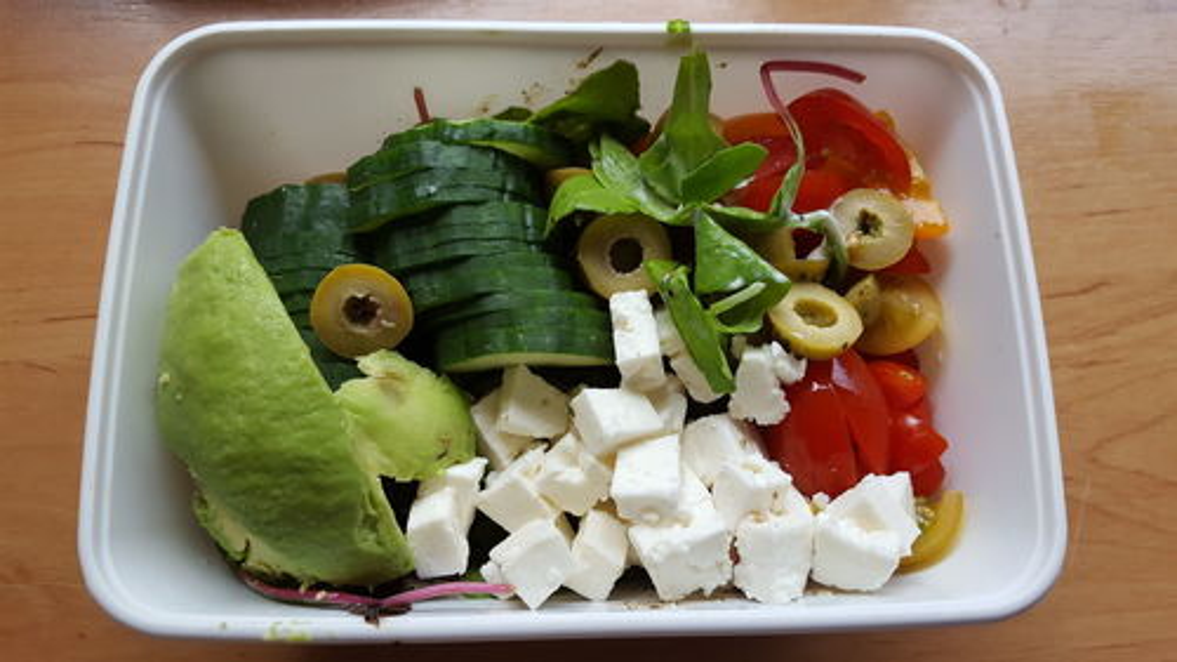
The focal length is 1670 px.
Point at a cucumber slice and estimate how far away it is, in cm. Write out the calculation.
Position in the image: (434, 194)
Endpoints: (349, 208), (533, 180)
Size in the image = sqrt((533 - 349)^2 + (208 - 180)^2) = 186 px
Actual size: about 3.8 cm
Depth = focal length * actual size / size in the image = 1670 * 3.8 / 186 = 34.1 cm
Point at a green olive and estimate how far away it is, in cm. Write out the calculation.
Position in the image: (361, 309)
Endpoints: (311, 307), (410, 314)
Size in the image = sqrt((410 - 311)^2 + (314 - 307)^2) = 99 px
Actual size: about 2.0 cm
Depth = focal length * actual size / size in the image = 1670 * 2.0 / 99 = 33.7 cm
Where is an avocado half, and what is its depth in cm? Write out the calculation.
Position in the image: (278, 432)
Endpoints: (180, 272), (373, 583)
Size in the image = sqrt((373 - 180)^2 + (583 - 272)^2) = 366 px
Actual size: about 6.9 cm
Depth = focal length * actual size / size in the image = 1670 * 6.9 / 366 = 31.5 cm
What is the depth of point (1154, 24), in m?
0.41
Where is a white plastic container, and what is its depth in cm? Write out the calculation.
Position in the image: (354, 100)
Endpoints: (107, 276), (1039, 333)
Size in the image = sqrt((1039 - 107)^2 + (333 - 276)^2) = 934 px
Actual size: about 19.3 cm
Depth = focal length * actual size / size in the image = 1670 * 19.3 / 934 = 34.5 cm
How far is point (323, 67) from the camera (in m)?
0.36
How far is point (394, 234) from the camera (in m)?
0.34
